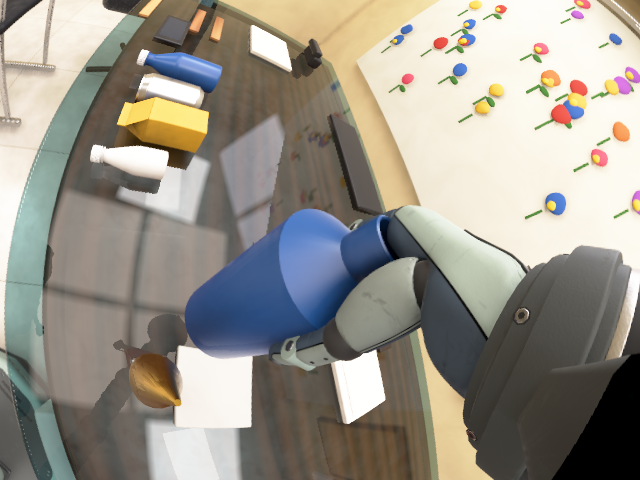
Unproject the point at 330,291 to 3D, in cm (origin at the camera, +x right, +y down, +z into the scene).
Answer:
(0.4, 2.1, 10.6)

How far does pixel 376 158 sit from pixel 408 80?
0.68 meters

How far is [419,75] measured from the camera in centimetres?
155.5

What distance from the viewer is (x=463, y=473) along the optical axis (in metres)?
1.04

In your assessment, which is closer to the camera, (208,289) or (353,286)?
(353,286)

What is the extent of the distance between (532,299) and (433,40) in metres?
2.27

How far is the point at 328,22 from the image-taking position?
2233mm

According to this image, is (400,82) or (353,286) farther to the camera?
(400,82)

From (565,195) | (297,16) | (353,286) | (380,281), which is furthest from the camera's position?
(297,16)

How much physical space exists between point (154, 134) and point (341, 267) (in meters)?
0.39

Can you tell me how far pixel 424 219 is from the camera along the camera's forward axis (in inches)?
3.73

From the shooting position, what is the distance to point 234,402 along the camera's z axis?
29.0cm

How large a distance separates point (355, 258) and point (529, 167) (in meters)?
1.52

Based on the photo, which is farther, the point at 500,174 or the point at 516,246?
the point at 500,174

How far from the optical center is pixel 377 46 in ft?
6.06

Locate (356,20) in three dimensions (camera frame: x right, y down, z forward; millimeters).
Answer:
(405, -2438, 2124)

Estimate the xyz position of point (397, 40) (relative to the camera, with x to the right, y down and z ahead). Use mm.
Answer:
(658, -1693, 1668)

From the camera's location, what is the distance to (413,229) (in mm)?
95

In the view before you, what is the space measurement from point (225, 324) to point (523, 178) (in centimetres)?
153.5

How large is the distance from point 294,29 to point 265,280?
10.688 ft

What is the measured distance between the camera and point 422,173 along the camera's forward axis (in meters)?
1.54

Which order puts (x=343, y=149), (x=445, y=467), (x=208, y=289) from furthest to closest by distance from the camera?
(x=445, y=467)
(x=343, y=149)
(x=208, y=289)

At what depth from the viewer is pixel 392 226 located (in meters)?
0.11
